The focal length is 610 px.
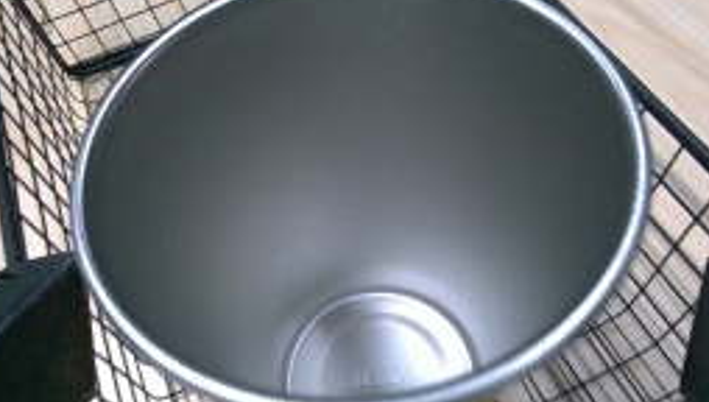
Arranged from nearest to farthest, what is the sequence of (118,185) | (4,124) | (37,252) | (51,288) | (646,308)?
(51,288) < (118,185) < (4,124) < (646,308) < (37,252)

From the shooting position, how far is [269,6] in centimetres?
11.7

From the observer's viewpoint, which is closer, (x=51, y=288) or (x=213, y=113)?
(x=51, y=288)

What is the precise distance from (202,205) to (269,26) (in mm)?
38

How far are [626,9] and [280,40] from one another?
8.11 inches

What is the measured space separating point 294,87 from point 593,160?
6.2 cm

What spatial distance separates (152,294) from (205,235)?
0.086 feet

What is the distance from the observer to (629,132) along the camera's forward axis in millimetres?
91

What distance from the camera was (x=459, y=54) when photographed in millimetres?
123

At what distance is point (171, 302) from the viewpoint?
0.109 metres

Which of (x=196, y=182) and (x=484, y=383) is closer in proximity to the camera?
(x=484, y=383)

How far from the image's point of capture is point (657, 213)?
21.3cm

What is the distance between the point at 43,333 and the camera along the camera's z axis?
0.067 m

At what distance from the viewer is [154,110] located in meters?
0.108

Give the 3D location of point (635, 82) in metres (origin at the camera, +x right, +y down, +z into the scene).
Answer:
(0.067, -0.028, 0.150)

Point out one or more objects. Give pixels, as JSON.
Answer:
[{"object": "cup", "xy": [364, 171]}]

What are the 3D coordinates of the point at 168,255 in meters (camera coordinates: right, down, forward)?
(-0.035, 0.010, 0.112)

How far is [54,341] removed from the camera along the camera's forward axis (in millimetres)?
69
